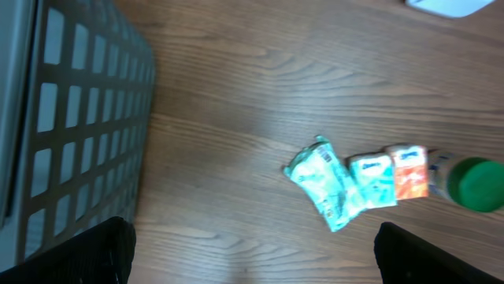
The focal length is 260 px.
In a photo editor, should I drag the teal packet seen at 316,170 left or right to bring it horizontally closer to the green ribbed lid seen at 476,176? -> right
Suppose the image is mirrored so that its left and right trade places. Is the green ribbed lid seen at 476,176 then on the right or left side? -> left
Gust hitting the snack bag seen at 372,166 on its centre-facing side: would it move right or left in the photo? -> right
